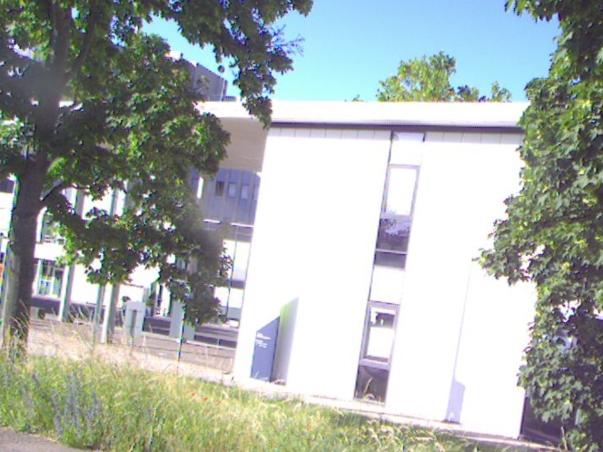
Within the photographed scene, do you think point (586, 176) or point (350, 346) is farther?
point (350, 346)

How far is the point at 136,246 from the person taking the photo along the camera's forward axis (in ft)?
54.4

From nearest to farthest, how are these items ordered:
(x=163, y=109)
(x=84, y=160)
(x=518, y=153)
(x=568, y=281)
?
(x=518, y=153) → (x=568, y=281) → (x=163, y=109) → (x=84, y=160)

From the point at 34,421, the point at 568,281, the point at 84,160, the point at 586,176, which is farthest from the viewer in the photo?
the point at 84,160

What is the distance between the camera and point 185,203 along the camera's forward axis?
18.6 metres

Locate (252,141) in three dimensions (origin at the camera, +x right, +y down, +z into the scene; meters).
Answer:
(-1.58, -2.80, 32.95)

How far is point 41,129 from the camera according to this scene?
15594 millimetres

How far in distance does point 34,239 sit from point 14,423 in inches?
272

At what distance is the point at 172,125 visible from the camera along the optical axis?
47.0ft

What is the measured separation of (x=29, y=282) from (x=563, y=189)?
11.9 meters

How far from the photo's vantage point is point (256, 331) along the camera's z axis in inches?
1111

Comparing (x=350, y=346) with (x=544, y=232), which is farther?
(x=350, y=346)

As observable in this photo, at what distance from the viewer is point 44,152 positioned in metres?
15.5

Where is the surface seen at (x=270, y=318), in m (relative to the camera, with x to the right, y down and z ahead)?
(-0.89, 2.73, 27.63)

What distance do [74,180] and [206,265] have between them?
266cm

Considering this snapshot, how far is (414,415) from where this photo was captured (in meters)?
24.2

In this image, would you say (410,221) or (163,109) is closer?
(163,109)

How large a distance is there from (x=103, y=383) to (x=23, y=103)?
7.24 metres

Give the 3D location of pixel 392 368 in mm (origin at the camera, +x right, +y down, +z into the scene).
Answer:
(2561, 3842, 24858)

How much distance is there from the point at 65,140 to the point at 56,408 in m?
6.59

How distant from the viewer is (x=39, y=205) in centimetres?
1635

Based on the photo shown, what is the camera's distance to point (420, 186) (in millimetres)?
25284

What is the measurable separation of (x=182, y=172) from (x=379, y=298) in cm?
975
